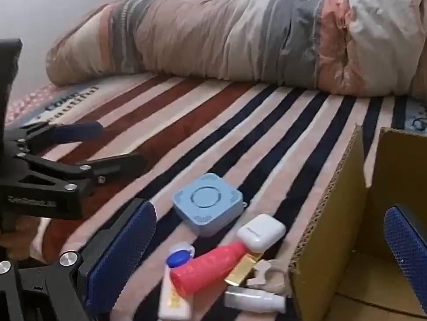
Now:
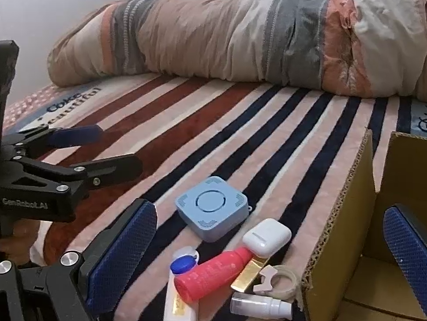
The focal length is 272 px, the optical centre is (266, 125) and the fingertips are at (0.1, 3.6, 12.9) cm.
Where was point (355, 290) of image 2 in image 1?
[348, 285]
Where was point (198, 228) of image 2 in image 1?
[193, 224]
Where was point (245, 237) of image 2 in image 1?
[240, 232]
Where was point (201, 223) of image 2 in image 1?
[196, 218]
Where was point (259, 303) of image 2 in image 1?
[252, 296]
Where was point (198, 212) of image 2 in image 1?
[193, 208]
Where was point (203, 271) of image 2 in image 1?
[198, 265]
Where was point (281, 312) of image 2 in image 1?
[274, 305]
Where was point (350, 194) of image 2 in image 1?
[338, 190]
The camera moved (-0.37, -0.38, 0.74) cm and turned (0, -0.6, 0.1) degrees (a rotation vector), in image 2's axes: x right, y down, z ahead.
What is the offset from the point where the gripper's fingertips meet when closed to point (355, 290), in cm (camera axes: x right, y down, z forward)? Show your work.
In image 1: (348, 285)
Lens distortion: too large to triangulate
Depth by eye ≈ 24.4 cm
Right of the camera ≈ 9.7 cm
Down from the camera ≈ 17.8 cm
Offset = (right, down, depth) - fingertips = (9.7, 17.8, 24.4) - (0.1, 3.6, 12.9) = (9.6, 14.2, 11.5) cm
Is that point where the fingertips would close? no
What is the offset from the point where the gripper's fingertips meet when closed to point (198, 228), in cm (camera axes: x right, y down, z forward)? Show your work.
In image 1: (193, 224)
Lens distortion: too large to triangulate
Depth by eye ≈ 31.7 cm
Right of the camera ≈ -8.6 cm
Down from the camera ≈ 12.9 cm
Offset = (right, down, depth) - fingertips = (-8.6, 12.9, 31.7) - (0.1, 3.6, 12.9) = (-8.7, 9.3, 18.8) cm
Is that point where the fingertips would close? no
